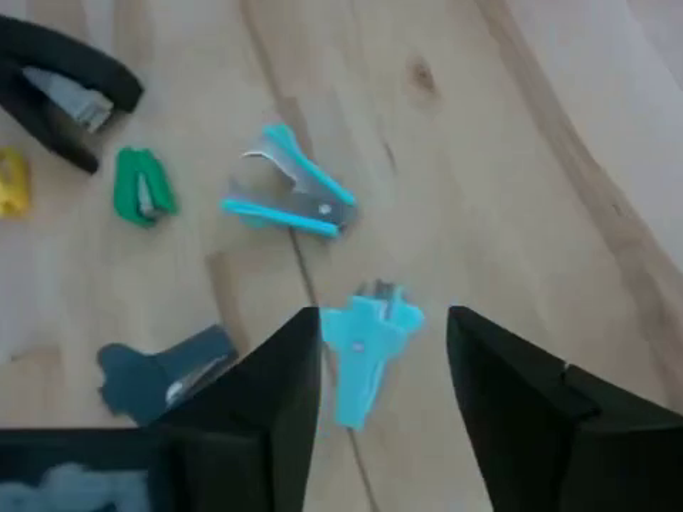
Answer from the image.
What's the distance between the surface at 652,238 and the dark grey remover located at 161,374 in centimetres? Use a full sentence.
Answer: Going straight from the surface at 652,238 to the dark grey remover located at 161,374 covers 19.6 cm.
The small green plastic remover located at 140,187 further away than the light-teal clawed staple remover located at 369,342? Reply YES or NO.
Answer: YES.
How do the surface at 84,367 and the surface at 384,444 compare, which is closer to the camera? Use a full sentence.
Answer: When the surface at 84,367 and the surface at 384,444 are compared by distance to the camera, the closer is the surface at 384,444.
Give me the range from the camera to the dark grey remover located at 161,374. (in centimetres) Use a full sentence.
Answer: From the viewpoint of this photo, the dark grey remover located at 161,374 is 17.7 cm away.
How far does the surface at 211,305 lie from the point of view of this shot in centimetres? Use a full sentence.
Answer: The distance between the lens and the surface at 211,305 is 21.9 cm.
